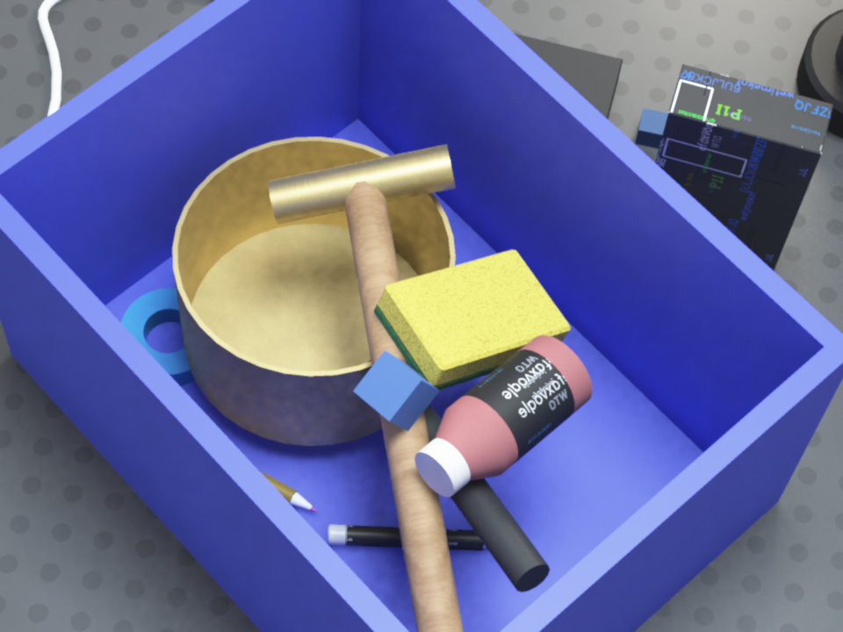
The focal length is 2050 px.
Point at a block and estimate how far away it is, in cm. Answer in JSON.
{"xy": [651, 128], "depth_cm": 139.7}
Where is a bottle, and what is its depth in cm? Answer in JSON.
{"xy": [505, 415], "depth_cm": 111.5}
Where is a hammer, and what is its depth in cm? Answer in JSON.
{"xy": [374, 275], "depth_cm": 119.5}
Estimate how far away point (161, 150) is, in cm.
124.0
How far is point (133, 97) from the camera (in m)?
1.171
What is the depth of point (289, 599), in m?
1.124
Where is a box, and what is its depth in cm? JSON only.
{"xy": [744, 154], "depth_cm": 122.7}
